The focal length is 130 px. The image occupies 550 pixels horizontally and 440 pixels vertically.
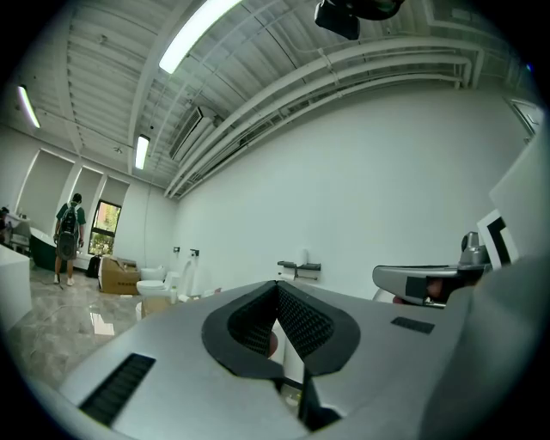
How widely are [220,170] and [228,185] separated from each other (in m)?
0.631

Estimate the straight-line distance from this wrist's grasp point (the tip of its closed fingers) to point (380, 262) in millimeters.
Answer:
872

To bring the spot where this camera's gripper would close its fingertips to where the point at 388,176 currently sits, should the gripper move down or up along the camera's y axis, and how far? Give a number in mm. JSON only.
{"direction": "up", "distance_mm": 356}

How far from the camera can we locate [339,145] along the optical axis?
1.020m

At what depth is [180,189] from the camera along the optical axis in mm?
3477

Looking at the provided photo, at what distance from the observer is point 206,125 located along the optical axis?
1550 millimetres

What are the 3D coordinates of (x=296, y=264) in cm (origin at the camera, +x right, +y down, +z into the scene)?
(15.1, 33.5, 91.8)

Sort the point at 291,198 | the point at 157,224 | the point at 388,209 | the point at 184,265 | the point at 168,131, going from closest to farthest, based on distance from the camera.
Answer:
1. the point at 388,209
2. the point at 291,198
3. the point at 168,131
4. the point at 184,265
5. the point at 157,224

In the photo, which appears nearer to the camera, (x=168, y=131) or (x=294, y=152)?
(x=294, y=152)

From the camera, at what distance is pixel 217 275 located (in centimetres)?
156.6

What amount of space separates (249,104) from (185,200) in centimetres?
337.4

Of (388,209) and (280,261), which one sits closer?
(388,209)

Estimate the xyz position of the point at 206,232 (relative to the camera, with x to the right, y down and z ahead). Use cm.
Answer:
(-115.5, 23.0, 202.3)

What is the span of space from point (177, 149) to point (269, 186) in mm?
2025

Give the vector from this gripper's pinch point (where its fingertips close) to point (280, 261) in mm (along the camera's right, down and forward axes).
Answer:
(32, 285, 881)

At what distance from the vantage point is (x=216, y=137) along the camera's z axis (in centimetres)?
165.0

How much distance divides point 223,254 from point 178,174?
233.1 centimetres

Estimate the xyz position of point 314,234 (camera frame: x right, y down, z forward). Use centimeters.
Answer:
(30.1, 11.8, 96.3)

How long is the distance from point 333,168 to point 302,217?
50.4 cm

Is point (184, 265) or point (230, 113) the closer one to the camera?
point (230, 113)

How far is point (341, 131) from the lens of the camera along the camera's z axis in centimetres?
104.1

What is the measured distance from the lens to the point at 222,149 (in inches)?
77.12

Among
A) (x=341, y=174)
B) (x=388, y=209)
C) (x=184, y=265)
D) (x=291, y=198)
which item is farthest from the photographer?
(x=184, y=265)

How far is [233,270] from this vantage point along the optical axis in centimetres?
140.7

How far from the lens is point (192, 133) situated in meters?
1.635

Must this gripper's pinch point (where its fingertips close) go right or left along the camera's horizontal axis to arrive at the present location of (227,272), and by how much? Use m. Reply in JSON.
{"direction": "left", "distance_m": 0.595}

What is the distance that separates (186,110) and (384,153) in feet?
8.591
